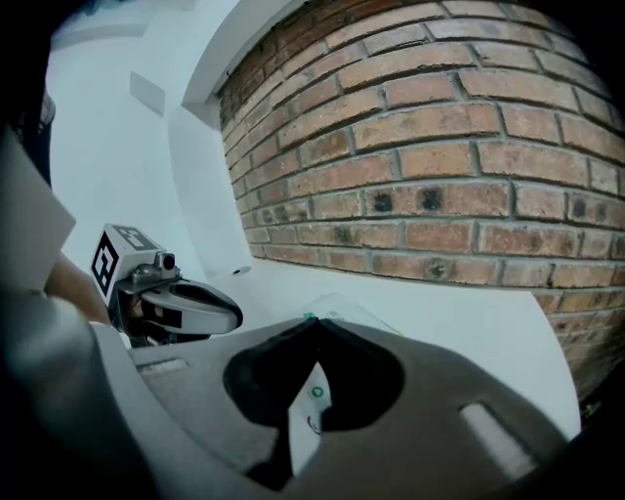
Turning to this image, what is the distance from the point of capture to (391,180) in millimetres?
214

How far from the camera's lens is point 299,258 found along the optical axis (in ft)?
1.352

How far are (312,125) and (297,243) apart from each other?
0.921 feet

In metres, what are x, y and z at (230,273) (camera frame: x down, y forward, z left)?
(0.093, 0.464, 0.292)

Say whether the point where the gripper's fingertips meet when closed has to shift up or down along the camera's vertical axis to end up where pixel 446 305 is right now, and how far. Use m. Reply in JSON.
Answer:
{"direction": "down", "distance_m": 0.040}

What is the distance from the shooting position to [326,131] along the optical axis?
23.9 centimetres

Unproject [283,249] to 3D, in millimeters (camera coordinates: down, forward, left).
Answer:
(8, 439, 97)

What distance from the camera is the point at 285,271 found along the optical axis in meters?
0.407

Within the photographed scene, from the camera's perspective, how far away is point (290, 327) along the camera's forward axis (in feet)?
0.294

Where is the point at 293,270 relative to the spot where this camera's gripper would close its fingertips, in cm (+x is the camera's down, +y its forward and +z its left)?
(1.2, 30.1, 5.5)

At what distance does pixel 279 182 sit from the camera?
0.352 m

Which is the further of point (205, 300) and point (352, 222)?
point (352, 222)

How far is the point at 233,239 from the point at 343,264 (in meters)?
0.438

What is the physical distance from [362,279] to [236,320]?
0.811 ft

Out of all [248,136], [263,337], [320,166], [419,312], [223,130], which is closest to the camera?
[263,337]

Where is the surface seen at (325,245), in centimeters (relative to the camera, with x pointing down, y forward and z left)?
(-0.3, 34.1, -2.3)

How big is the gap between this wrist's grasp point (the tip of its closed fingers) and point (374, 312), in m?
0.162

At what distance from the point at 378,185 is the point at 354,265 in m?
0.170

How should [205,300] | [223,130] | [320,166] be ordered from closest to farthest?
[205,300]
[320,166]
[223,130]

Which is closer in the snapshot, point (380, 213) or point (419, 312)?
point (419, 312)

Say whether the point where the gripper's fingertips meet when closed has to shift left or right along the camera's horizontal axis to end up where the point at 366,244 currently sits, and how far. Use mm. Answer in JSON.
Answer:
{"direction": "right", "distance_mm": 107}

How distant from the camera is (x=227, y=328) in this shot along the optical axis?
0.413 ft

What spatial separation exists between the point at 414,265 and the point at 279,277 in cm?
31.5

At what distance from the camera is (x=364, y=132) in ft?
0.672

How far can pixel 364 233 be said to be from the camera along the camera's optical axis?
275 millimetres

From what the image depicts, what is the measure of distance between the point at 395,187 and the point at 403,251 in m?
0.112

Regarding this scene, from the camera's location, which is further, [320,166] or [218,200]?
[218,200]
